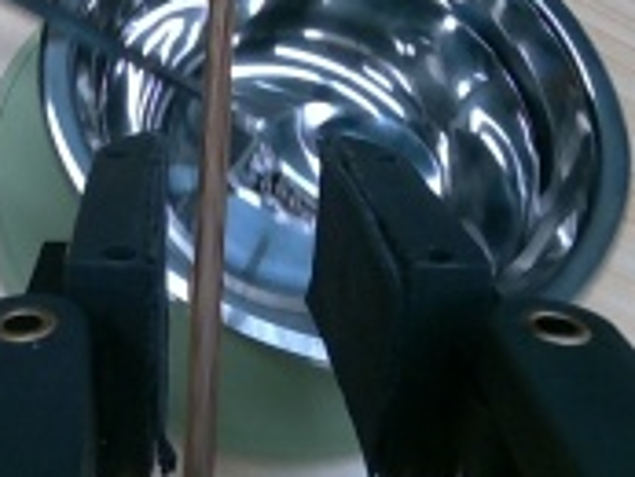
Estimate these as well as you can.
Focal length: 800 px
<question>What distance is the surface at (218,456) from the camera at?</question>
<answer>Approx. 191 mm.</answer>
<question>What distance is the surface at (420,144) from the camera at?</question>
<answer>Approx. 228 mm.</answer>
<question>What distance is the surface at (236,302) from the camera at?</question>
<answer>Approx. 154 mm.</answer>
<question>What distance is the surface at (137,16) from the camera at?</question>
<answer>Approx. 195 mm.</answer>
<question>What distance is the surface at (27,119) from the camera at?</question>
<answer>Approx. 211 mm.</answer>
